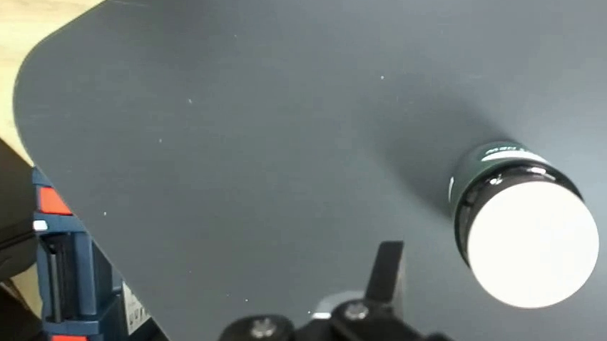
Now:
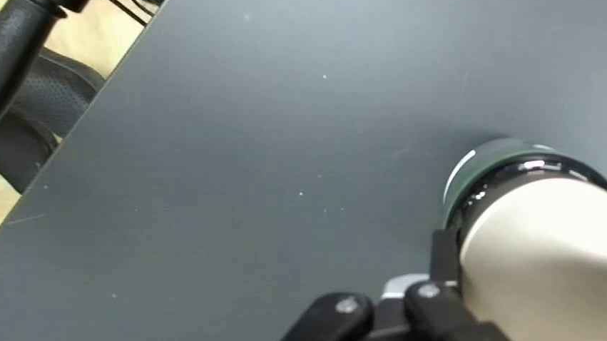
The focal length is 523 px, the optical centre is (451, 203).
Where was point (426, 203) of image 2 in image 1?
[480, 124]
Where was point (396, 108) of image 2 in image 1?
[487, 37]
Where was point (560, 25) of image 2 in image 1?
out of view
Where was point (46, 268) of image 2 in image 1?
[136, 54]
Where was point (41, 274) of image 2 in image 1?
[130, 57]
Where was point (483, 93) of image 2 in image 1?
[560, 53]
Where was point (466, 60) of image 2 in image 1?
[558, 21]
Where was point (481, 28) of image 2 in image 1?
[581, 0]
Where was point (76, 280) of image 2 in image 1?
[161, 75]
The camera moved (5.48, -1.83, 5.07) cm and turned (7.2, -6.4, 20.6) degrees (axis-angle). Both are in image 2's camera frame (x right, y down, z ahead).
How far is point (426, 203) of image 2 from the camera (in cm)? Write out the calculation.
Same point in image 1: (480, 124)
Lens distortion: small
With the camera's turn undone = (480, 124) rotated by (-7.2, 6.4, -20.6) degrees = (519, 173)
Shift in x = 519 - 426 = 93 px
Pixels from centre = 519 - 451 = 68 px
Depth = (focal length * move right - pixels from centre * move ahead) / shift = (523 * 5.48 - 68 * 5.07) / 93 = (2866.04 - 344.76) / 93 = 2521.28 / 93 = 27.1 cm
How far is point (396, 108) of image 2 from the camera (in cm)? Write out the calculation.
Same point in image 1: (487, 37)
Lens distortion: small
With the camera's turn undone = (487, 37) rotated by (-7.2, 6.4, -20.6) degrees = (495, 92)
Shift in x = 495 - 396 = 99 px
Pixels from centre = 495 - 451 = 44 px
Depth = (focal length * move right - pixels from centre * move ahead) / shift = (523 * 5.48 - 44 * 5.07) / 99 = (2866.04 - 223.08) / 99 = 2642.96 / 99 = 26.7 cm
